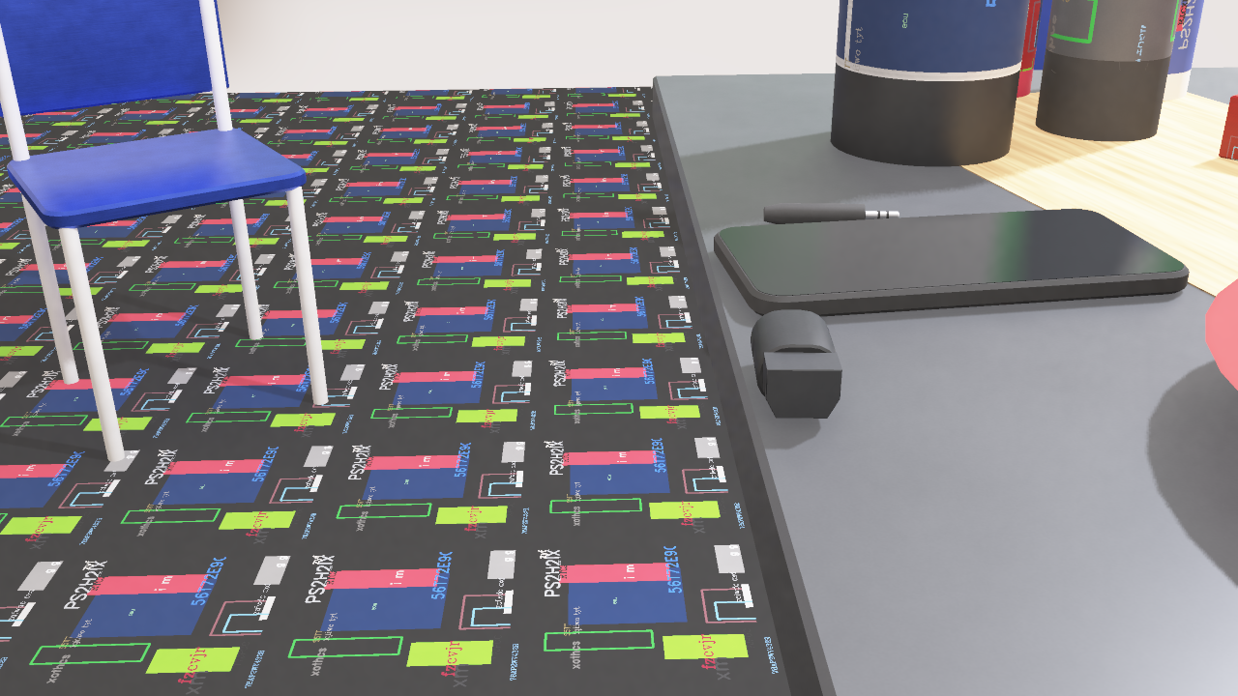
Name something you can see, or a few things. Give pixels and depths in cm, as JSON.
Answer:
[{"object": "phone", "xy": [943, 262], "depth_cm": 41.2}]

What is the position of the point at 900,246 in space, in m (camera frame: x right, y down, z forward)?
(0.102, -0.037, 0.427)

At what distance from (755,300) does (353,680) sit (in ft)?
4.280

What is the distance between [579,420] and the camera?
2205 mm

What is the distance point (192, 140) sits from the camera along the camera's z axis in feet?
7.545

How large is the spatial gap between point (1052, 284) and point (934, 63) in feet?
0.574

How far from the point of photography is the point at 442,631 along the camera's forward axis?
5.370ft

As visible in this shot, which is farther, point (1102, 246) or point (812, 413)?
point (1102, 246)

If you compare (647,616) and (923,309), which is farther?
(647,616)

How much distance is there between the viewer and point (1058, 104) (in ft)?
1.966

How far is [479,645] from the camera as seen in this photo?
63.36 inches

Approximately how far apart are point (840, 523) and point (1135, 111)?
403 mm

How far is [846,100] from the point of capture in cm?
56.8

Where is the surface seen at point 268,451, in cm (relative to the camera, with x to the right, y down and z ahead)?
(-62.8, 18.6, 210.5)

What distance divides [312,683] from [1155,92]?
129.6 centimetres

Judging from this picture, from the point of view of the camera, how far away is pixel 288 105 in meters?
4.628

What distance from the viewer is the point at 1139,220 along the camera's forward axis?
0.478 metres
